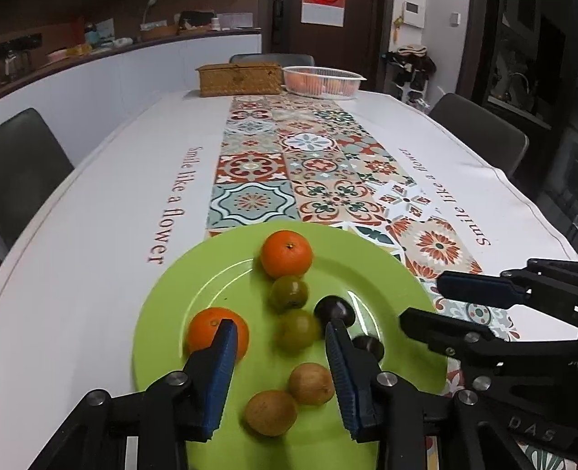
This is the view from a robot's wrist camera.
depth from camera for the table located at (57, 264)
Approximately 22.9 cm
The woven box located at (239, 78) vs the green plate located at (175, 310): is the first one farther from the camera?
Yes
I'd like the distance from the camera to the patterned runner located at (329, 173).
Approximately 38.0 cm
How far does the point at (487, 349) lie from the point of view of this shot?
Approximately 8.5 cm
